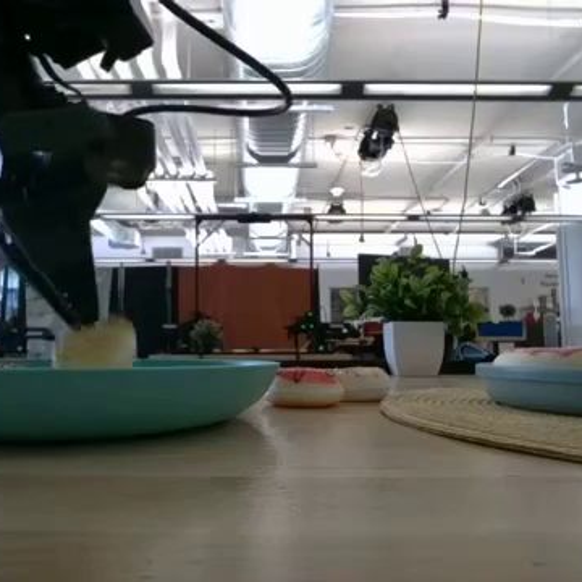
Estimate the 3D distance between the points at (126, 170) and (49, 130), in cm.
11.8
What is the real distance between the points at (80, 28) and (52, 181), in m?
0.100
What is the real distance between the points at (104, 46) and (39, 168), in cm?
10.3
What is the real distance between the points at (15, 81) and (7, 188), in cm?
6.5
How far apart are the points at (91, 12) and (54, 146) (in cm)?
10.8
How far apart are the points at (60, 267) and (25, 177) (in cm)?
5.5
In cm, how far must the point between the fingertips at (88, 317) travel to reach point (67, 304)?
2.0
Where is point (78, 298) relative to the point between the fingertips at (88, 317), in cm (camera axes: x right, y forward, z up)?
0.0, -1.8, 1.2
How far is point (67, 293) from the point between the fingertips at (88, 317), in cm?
2.7
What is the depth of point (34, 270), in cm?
33.4
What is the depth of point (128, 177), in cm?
37.4
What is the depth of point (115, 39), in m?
0.331
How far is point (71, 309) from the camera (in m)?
0.334
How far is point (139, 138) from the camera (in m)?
0.344
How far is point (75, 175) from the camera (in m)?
0.295
